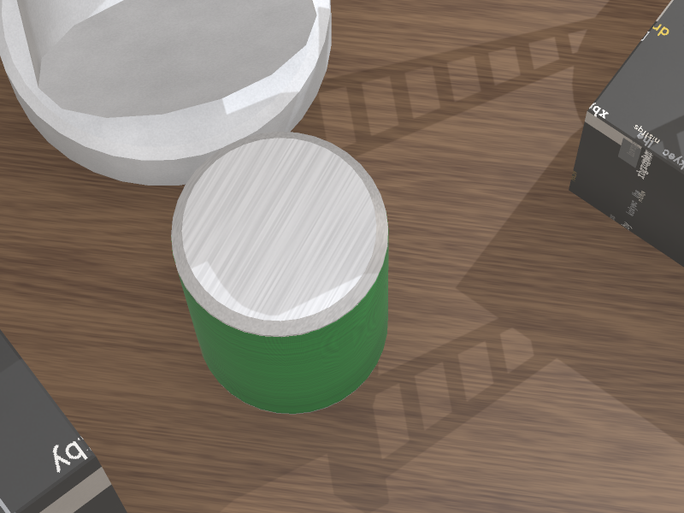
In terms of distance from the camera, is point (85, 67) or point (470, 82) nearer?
point (85, 67)

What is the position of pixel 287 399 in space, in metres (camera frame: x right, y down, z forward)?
(-0.020, 0.053, 0.769)

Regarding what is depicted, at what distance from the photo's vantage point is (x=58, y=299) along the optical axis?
2.659 ft

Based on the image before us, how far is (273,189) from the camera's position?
706mm

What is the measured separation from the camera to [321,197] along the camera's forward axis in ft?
2.31

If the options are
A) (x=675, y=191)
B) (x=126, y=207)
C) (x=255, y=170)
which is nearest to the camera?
(x=255, y=170)

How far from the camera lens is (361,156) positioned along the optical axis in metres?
0.83

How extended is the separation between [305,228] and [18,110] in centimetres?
18.7

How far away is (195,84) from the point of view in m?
0.76

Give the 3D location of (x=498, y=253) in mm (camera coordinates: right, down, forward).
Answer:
(61, -1, 813)

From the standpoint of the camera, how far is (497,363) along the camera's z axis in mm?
798

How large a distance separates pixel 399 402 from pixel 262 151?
0.438ft

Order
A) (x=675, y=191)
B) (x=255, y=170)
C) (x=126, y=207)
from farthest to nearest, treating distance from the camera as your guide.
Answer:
(x=126, y=207) > (x=675, y=191) > (x=255, y=170)

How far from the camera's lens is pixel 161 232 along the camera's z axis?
819mm

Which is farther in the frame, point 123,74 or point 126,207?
point 126,207

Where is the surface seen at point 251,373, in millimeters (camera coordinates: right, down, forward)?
(-32, 42, 743)

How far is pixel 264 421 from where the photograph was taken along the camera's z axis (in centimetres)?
79.3

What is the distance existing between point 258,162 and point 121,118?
107 mm

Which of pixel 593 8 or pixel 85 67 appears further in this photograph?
pixel 593 8

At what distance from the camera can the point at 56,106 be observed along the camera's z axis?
0.80 metres

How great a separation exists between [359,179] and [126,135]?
0.416ft

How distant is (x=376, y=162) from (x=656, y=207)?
0.12 metres

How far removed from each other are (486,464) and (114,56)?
21.0 cm
